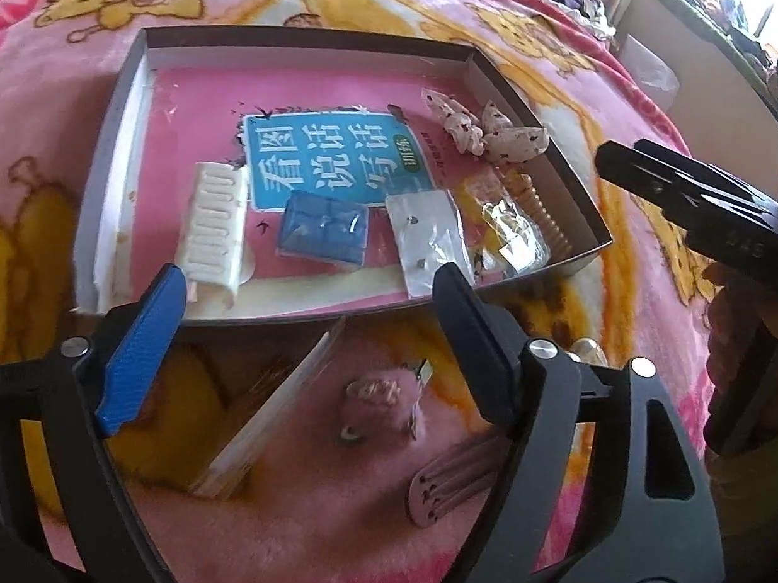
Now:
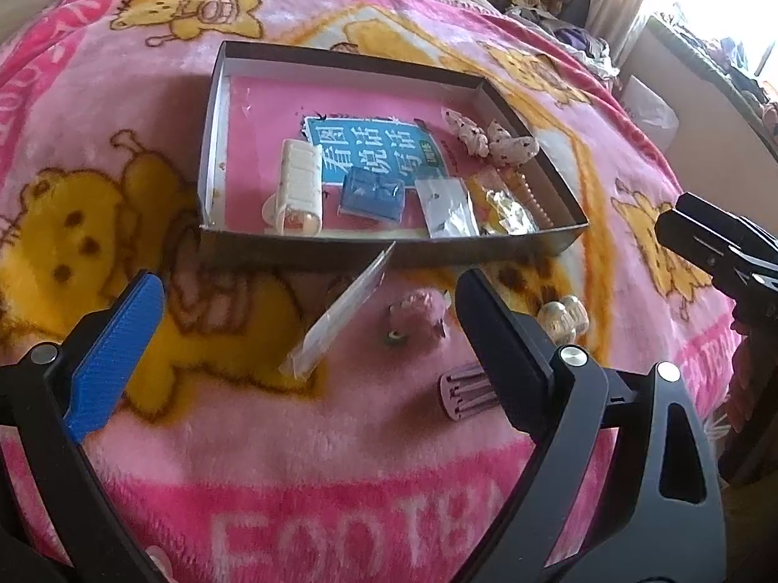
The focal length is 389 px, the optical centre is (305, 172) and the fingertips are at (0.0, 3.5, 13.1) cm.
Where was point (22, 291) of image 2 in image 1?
out of view
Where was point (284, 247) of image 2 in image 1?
[186, 330]
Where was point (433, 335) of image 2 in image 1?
[399, 441]
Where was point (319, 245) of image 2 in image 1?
[232, 328]
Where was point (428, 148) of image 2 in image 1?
[406, 146]
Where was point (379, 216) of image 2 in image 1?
[333, 259]
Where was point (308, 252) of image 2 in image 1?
[223, 332]
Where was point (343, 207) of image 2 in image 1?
[282, 249]
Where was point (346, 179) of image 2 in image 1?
[287, 209]
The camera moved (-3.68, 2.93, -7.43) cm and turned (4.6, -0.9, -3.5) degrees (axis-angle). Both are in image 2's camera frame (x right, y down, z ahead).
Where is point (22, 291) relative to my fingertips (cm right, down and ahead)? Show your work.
In image 1: out of view, so can't triangulate
Depth ≈ 16.6 cm
Right of the camera ≈ -15.8 cm
Down from the camera ≈ 6.6 cm
From the fingertips = (right, down, depth) − fingertips = (-15.8, 6.6, 16.6) − (0.0, 3.5, 13.1) = (-15.8, 3.1, 3.5) cm
Between the fingers? no
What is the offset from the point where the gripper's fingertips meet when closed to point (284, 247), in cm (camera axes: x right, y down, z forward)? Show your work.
In image 1: (186, 330)
Lens distortion: too large to triangulate
Depth ≈ 20.7 cm
Right of the camera = (x − centre x) × depth ÷ focal length = (284 − 305) × 20.7 ÷ 389 = -1.1 cm
Down from the camera = (y − centre y) × depth ÷ focal length = (247 − 172) × 20.7 ÷ 389 = 4.0 cm
From the fingertips = (right, down, depth) − fingertips = (-1.1, 4.0, 20.7) − (0.0, 3.5, 13.1) = (-1.1, 0.5, 7.6) cm
Between the fingers? no
